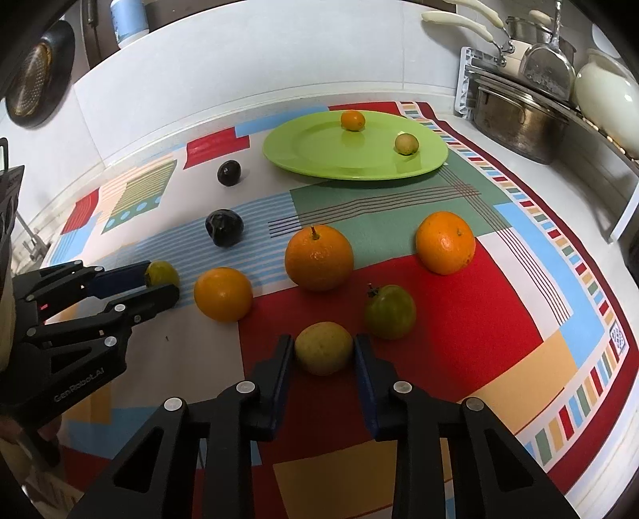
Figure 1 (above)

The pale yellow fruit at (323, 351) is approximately 2.8 cm in width.
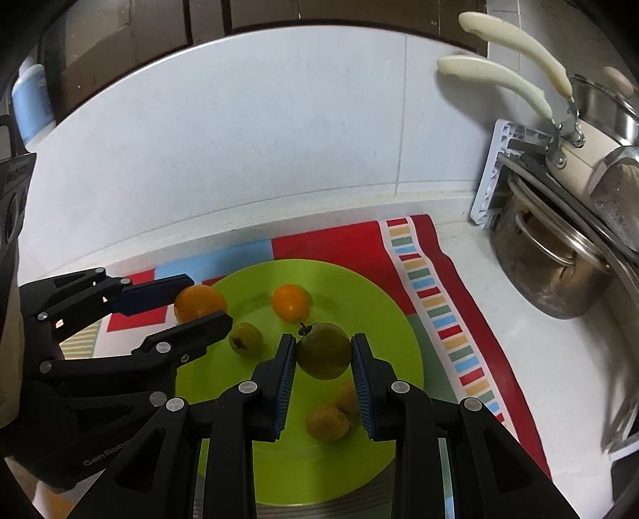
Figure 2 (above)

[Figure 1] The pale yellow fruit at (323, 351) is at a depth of 10.5 cm.
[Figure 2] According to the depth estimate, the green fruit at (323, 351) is 10.8 cm from the camera.
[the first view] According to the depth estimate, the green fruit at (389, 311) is 11.6 cm from the camera.
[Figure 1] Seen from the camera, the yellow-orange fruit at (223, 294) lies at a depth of 12.5 cm.
